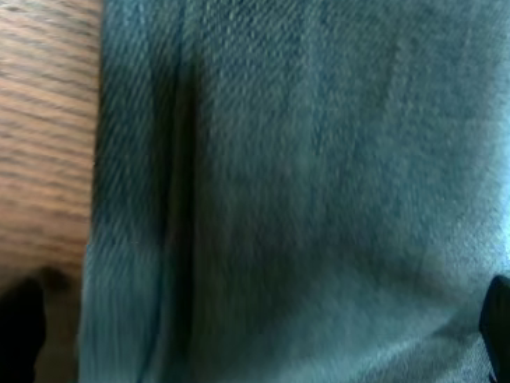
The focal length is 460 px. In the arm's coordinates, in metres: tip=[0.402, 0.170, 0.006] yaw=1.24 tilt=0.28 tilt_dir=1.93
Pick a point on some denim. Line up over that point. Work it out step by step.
Denim: at (407, 73)
Spot straight below the gripper: (257, 284)
Offset right in the picture ≈ 0.035 m
Offset up in the picture ≈ 0.046 m
Picture right, in the arm's axes = (cos(yaw), sin(yaw)) = (cos(1.24), sin(1.24)) = (0.325, 0.946)
Picture up, in the arm's axes = (-sin(yaw), cos(yaw)) = (-0.946, 0.325)
Move = offset right * picture right + offset up * picture up = 0.035 * (0.325, 0.946) + 0.046 * (-0.946, 0.325) = (-0.032, 0.048) m
Goal = tip + move = (0.402, 0.170) + (-0.032, 0.048) = (0.370, 0.218) m
Length of the move = sqrt((-0.032)^2 + 0.048^2) = 0.058 m
Lined up already (within 0.02 m)? 0.058 >= 0.02, so no
